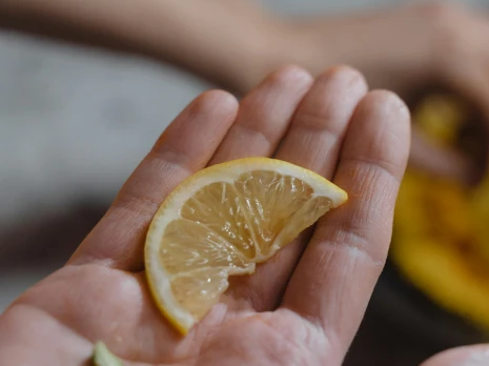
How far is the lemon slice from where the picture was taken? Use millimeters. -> In this image, the depth of the lemon slice is roughly 323 millimetres.
